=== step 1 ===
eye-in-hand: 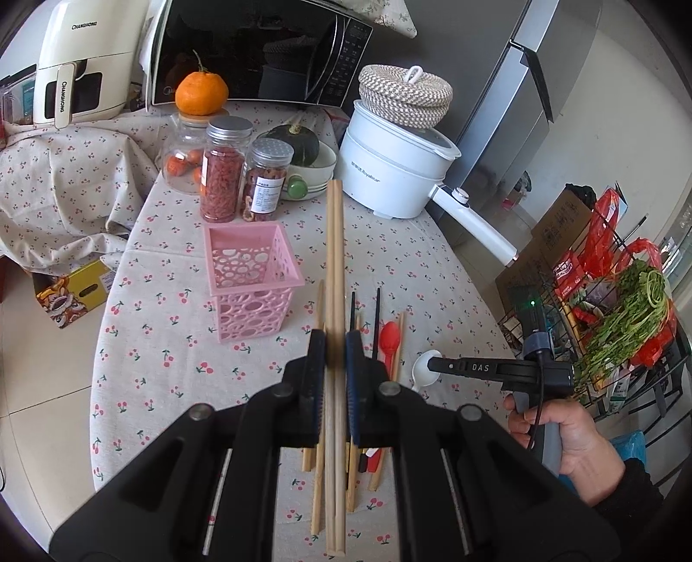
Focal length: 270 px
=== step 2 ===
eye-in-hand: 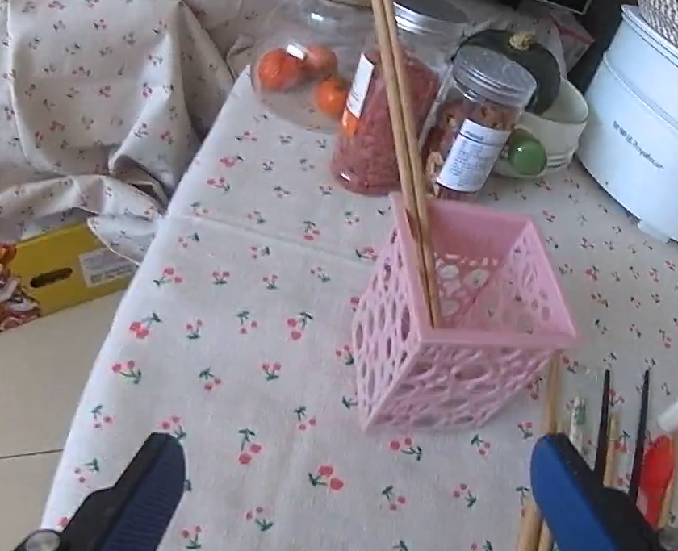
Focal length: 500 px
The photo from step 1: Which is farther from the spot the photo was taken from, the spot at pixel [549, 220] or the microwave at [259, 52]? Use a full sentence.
When the spot at pixel [549, 220] and the microwave at [259, 52] are compared by camera distance, the farther is the spot at pixel [549, 220].
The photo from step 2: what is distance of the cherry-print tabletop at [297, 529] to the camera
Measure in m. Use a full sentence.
The camera is separated from the cherry-print tabletop at [297, 529] by 0.205 m.
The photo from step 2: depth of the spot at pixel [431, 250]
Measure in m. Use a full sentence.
The image puts the spot at pixel [431, 250] at a depth of 0.216 m.
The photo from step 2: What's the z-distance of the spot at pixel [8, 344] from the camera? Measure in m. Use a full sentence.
Along the camera's viewing axis, the spot at pixel [8, 344] is 0.536 m out.
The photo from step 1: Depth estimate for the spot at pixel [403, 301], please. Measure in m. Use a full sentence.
By my estimate, the spot at pixel [403, 301] is 0.382 m from the camera.
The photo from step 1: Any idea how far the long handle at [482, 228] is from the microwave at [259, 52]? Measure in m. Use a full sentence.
The actual distance between the long handle at [482, 228] and the microwave at [259, 52] is close to 0.536 m.
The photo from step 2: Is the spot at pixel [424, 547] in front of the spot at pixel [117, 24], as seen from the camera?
Yes
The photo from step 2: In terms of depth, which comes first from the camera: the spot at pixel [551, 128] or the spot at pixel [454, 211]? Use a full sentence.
Comparing the spot at pixel [551, 128] with the spot at pixel [454, 211], the nearer to the camera is the spot at pixel [454, 211].
